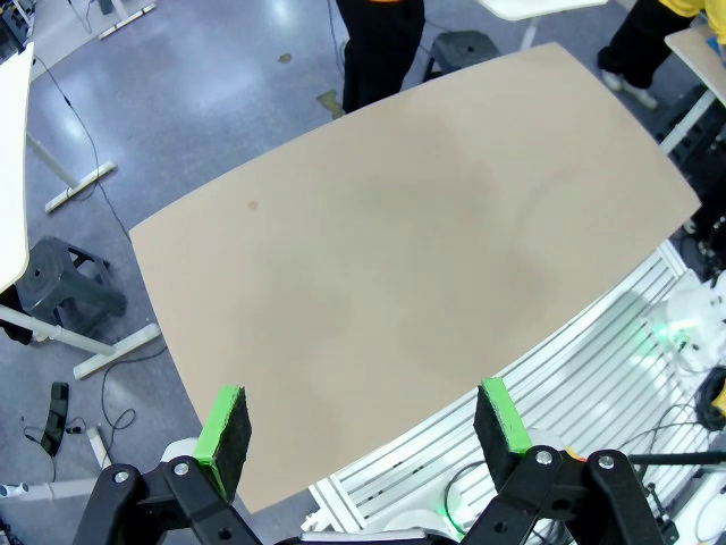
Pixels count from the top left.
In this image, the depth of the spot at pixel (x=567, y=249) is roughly 29 inches.
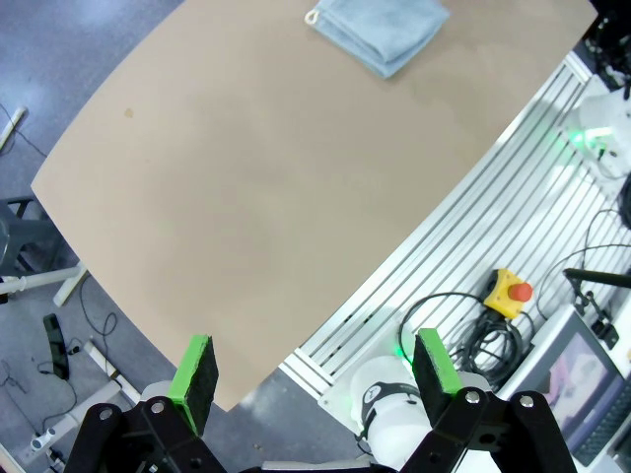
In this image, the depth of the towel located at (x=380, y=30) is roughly 21 inches.
